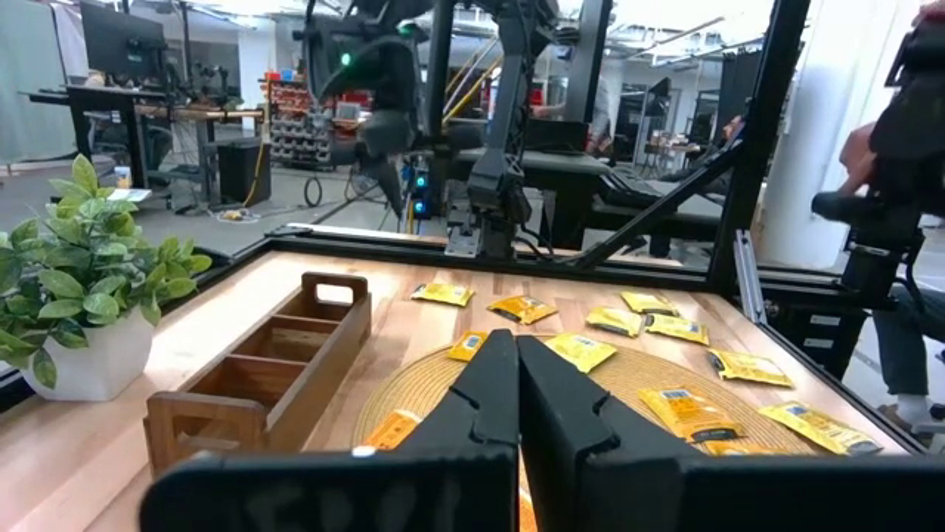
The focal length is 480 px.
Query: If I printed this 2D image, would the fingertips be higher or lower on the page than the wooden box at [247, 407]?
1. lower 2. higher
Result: 2. higher
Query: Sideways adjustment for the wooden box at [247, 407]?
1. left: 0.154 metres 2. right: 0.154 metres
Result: 1. left: 0.154 metres
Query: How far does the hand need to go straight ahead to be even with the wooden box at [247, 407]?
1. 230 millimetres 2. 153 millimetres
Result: 2. 153 millimetres
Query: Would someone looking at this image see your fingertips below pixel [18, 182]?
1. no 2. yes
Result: 2. yes
